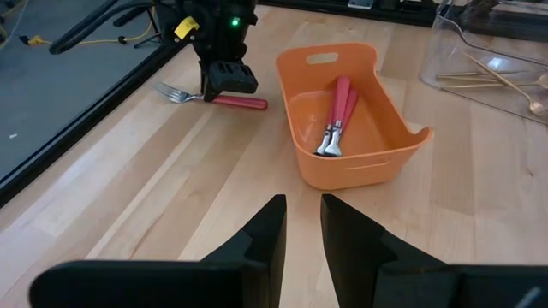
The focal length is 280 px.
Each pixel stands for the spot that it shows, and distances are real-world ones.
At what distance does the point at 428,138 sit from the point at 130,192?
349 mm

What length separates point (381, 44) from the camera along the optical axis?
540 mm

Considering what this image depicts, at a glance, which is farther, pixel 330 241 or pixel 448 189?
pixel 448 189

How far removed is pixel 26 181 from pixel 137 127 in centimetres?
15.0

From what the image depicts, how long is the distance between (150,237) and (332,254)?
273 mm

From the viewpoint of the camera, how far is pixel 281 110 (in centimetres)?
42.9

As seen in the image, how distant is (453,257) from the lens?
0.910 feet

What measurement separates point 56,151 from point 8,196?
75mm

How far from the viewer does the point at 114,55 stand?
2.341 m

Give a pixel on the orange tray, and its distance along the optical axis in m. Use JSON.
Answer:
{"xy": [360, 167], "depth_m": 0.292}

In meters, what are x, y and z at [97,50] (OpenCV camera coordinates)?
(-1.567, -0.926, 2.399)

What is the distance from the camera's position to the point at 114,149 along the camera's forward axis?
391 millimetres

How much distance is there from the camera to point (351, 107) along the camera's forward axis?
406 millimetres

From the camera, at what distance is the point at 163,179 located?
35.4 cm

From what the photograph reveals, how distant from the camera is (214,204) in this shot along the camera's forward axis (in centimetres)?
32.8

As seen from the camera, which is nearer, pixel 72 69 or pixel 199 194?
pixel 199 194

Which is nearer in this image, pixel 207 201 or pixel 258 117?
pixel 207 201

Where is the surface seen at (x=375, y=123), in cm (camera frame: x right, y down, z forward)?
(13.7, -4.6, 38.2)
